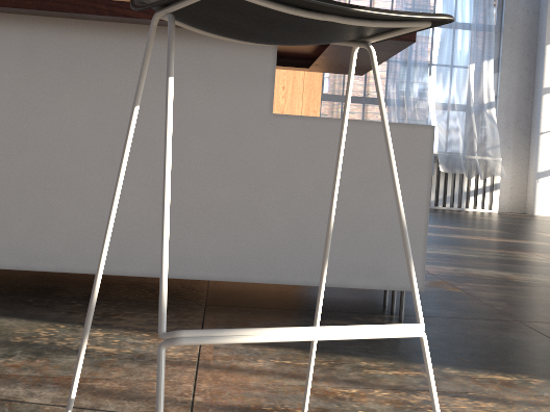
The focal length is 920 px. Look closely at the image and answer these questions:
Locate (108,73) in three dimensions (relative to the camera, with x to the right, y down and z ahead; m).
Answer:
(-0.53, -0.42, 2.95)

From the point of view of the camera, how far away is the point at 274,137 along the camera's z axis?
298 centimetres

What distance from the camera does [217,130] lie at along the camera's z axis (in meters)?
2.97

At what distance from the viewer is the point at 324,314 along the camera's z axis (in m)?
3.12

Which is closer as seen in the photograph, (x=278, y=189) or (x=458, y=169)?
(x=278, y=189)

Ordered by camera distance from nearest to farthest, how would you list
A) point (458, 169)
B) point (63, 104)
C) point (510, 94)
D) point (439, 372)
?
1. point (439, 372)
2. point (63, 104)
3. point (458, 169)
4. point (510, 94)

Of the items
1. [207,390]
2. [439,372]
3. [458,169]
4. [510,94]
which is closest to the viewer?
[207,390]

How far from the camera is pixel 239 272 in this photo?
300 centimetres

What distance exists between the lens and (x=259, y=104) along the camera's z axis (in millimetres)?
2978

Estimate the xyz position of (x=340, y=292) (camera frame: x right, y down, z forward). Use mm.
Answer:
(262, 348, 3701)

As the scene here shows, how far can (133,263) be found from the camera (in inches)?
117

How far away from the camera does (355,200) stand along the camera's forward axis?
3.01m

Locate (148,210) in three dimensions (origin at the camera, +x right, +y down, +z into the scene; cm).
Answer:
(-40, 1, 297)

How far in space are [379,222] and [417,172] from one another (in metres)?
0.21

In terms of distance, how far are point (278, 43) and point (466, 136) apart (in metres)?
12.9

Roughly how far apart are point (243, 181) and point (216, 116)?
0.75 ft

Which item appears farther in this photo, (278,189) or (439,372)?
(278,189)

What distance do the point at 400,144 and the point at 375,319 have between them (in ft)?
1.94

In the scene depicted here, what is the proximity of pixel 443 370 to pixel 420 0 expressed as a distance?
41.2 ft

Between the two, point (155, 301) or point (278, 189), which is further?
point (155, 301)

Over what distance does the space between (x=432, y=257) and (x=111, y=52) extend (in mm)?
3127

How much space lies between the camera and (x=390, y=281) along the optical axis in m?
3.03

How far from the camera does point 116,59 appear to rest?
295 cm
